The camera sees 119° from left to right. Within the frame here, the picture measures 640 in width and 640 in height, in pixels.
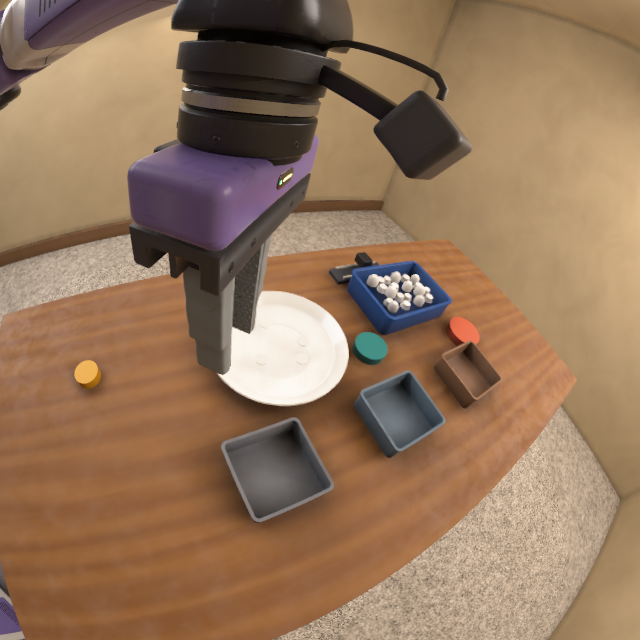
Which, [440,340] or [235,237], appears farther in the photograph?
[440,340]

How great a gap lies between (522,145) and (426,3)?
1.409 meters

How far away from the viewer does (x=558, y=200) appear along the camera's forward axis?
4.890 feet

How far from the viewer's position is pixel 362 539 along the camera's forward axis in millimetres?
375

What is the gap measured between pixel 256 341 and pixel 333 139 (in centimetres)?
220.0

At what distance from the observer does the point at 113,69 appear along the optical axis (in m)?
1.051

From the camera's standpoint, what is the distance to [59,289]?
1.413 meters

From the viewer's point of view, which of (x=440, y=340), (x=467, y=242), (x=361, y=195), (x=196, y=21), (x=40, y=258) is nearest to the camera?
(x=196, y=21)

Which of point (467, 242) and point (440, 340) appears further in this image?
point (467, 242)

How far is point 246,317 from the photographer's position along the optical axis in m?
0.233

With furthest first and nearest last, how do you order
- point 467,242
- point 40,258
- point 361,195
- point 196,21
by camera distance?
point 361,195
point 467,242
point 40,258
point 196,21

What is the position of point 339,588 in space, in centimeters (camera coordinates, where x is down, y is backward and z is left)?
(37.7, -31.7, -2.7)

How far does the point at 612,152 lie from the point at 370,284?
191.0 centimetres

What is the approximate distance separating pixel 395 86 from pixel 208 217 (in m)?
2.751

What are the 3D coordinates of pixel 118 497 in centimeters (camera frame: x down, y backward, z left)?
(25.6, -32.7, 29.1)

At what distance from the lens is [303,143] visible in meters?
0.114

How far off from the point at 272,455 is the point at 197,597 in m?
0.249

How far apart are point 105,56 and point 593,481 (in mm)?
4054

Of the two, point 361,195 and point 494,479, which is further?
point 361,195

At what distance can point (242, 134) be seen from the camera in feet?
0.317

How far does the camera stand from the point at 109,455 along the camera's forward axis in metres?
0.363

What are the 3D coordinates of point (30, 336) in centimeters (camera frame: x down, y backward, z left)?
(3.4, -43.6, 59.6)

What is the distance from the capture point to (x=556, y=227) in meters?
1.560
